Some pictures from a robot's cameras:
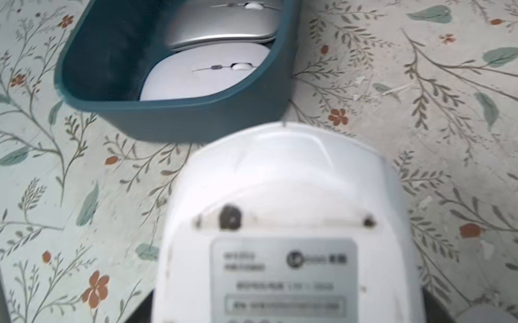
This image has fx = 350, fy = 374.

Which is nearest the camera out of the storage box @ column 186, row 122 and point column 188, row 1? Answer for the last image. storage box @ column 186, row 122
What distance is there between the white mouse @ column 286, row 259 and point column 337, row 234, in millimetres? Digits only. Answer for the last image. 10
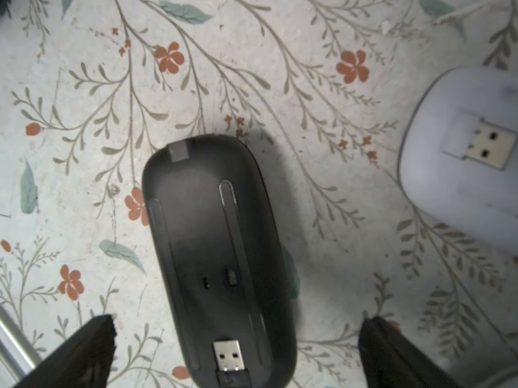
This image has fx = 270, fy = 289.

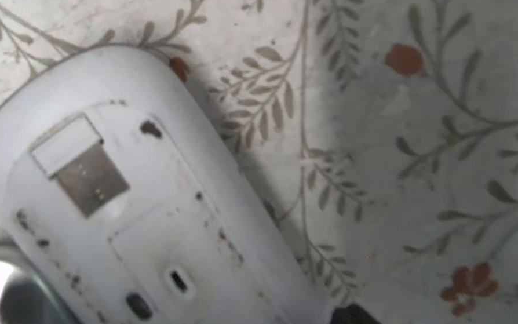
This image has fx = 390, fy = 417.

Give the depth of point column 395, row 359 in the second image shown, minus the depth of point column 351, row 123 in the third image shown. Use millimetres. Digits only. -32
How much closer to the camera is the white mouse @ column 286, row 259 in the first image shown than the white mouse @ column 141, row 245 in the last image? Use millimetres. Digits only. 23
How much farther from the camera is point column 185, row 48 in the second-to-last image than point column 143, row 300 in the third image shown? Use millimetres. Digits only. 31
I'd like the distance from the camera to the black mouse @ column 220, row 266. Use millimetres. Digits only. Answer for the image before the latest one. 108
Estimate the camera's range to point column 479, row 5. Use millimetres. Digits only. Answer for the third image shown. 112
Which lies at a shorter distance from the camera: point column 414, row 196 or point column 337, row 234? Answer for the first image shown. point column 337, row 234
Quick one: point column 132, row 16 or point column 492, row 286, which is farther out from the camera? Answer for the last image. point column 492, row 286
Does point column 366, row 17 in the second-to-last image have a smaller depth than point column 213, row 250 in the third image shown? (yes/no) no
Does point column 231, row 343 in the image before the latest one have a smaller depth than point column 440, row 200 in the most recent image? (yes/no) yes
